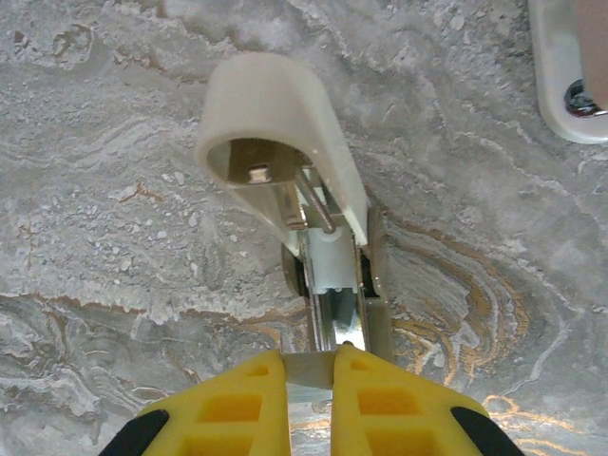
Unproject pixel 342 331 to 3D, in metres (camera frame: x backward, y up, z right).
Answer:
(-0.110, -0.031, 0.011)

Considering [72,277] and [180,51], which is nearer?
[180,51]

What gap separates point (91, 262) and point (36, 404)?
8.1cm

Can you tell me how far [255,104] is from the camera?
0.181 feet

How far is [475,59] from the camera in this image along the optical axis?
4.31 inches

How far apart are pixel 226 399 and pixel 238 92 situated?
56mm

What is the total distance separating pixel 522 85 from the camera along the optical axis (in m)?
0.106

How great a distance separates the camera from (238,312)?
14.0 cm

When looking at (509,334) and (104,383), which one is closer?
(509,334)

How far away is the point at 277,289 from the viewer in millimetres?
134

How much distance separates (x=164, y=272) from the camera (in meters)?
0.148

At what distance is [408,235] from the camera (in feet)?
0.392

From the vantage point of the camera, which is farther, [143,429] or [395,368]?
[395,368]

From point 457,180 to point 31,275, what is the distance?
18.6 centimetres

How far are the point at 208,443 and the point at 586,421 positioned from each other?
0.113m

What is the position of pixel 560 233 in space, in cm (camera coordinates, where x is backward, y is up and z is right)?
(-10.7, -0.1, 7.4)

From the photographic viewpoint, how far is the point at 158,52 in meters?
0.141
